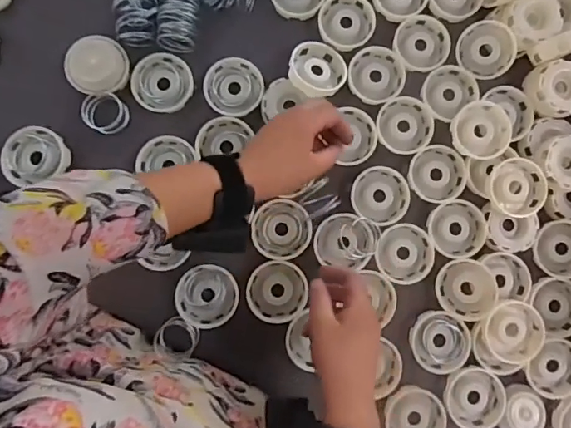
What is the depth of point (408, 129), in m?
0.574
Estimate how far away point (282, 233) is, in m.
0.550
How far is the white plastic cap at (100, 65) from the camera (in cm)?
55.8
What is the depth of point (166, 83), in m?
0.562
